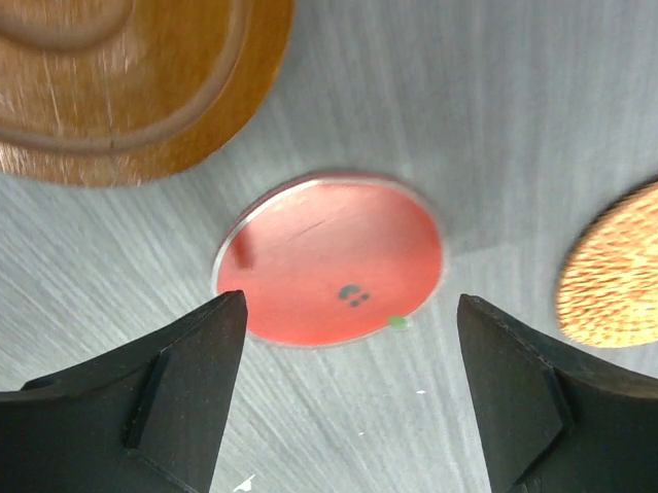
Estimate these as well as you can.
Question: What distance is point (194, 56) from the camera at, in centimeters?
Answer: about 11.0 cm

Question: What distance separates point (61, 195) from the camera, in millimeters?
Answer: about 140 mm

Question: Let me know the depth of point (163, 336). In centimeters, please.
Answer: about 10.5 cm

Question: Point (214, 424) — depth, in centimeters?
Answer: about 12.1 cm

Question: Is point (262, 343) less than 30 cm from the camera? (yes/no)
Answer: yes

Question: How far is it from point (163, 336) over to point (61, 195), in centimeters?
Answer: about 6.7 cm

